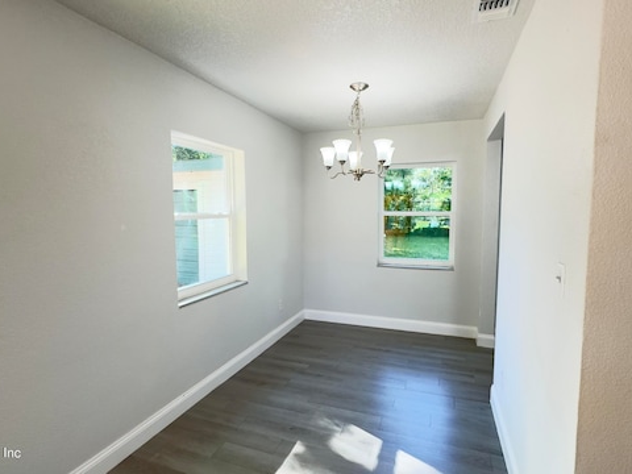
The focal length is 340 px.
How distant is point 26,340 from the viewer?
1.58 m

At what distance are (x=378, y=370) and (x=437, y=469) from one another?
1218mm

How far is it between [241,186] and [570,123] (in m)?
2.67

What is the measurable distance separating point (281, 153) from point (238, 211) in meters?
1.00

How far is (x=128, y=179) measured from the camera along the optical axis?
2.07m

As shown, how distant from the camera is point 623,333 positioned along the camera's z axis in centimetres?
95

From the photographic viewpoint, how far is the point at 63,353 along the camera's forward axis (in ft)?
5.72

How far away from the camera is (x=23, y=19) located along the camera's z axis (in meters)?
1.54

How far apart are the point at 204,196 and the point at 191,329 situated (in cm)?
113

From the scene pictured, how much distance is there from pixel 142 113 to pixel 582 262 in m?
2.35

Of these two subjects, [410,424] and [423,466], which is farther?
[410,424]

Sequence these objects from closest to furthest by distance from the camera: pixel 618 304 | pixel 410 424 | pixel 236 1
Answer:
pixel 618 304 < pixel 236 1 < pixel 410 424

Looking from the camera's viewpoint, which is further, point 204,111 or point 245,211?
point 245,211

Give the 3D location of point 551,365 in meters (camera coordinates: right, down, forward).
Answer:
(0.89, 0.49, 1.29)

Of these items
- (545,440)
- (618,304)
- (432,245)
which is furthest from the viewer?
(432,245)

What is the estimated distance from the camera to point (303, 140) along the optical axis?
4.46m

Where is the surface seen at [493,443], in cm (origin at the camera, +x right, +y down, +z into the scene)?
(115, 133, 220)

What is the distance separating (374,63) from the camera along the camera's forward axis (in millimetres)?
2324

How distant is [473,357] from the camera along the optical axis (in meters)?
3.46

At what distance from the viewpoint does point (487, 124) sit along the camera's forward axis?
11.2 ft

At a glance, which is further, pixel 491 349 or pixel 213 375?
pixel 491 349

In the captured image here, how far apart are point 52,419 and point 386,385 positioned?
2.29 meters

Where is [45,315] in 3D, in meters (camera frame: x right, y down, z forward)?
(-1.29, 0.38, 1.65)
